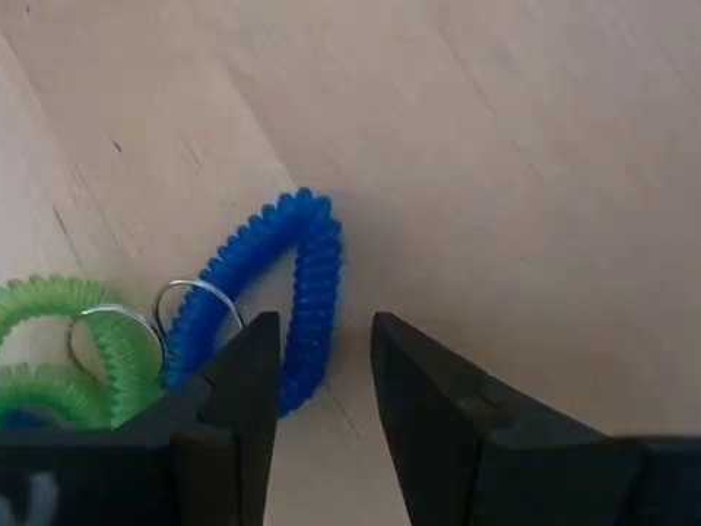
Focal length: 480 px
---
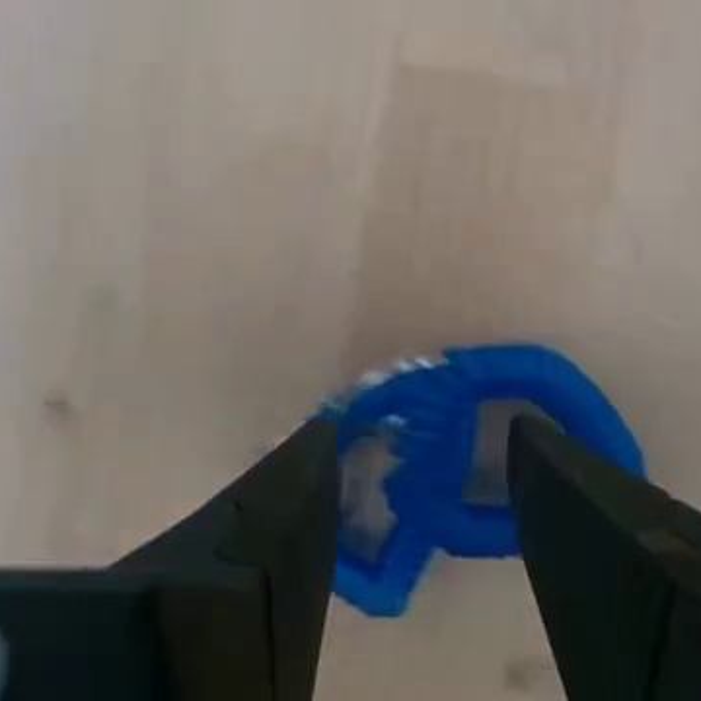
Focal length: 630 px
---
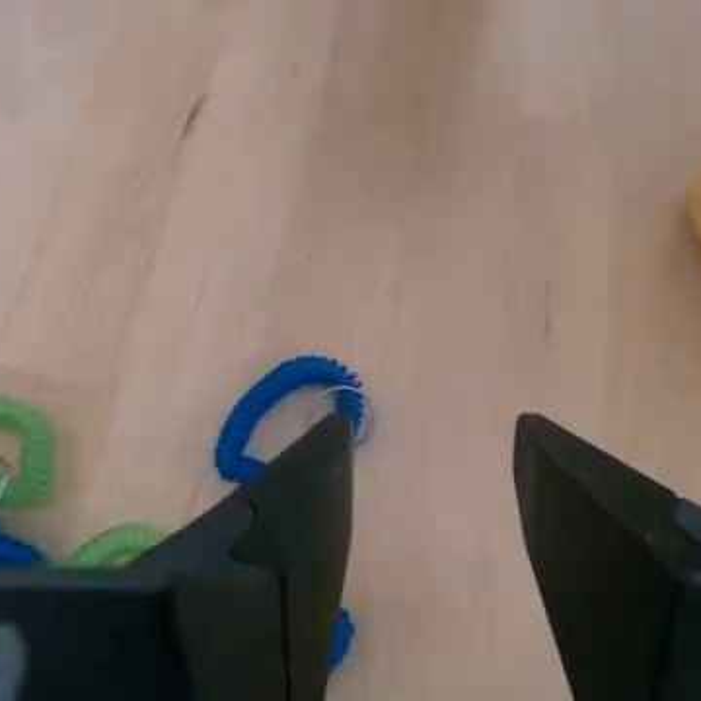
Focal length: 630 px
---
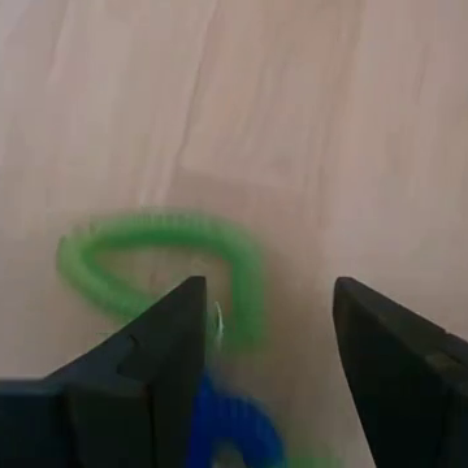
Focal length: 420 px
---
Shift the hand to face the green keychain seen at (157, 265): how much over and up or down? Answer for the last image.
3.3 cm to the left and 0.3 cm up should do it.
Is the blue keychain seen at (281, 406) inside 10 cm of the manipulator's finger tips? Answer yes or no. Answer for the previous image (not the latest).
No
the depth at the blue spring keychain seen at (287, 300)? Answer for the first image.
About 11.5 cm.
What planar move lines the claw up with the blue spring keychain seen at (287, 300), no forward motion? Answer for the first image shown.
Shift 1.0 cm to the left and 0.7 cm up.
